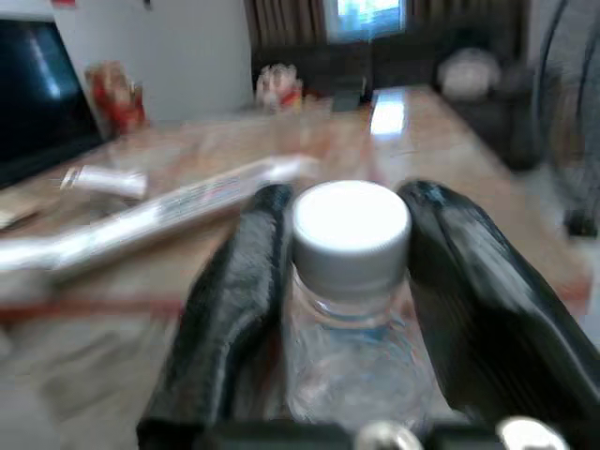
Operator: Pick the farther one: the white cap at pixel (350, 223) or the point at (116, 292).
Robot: The point at (116, 292)
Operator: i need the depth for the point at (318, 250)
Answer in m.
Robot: 0.079 metres
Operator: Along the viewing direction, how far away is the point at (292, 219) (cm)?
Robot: 8.2 centimetres
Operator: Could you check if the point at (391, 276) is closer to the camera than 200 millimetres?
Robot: Yes
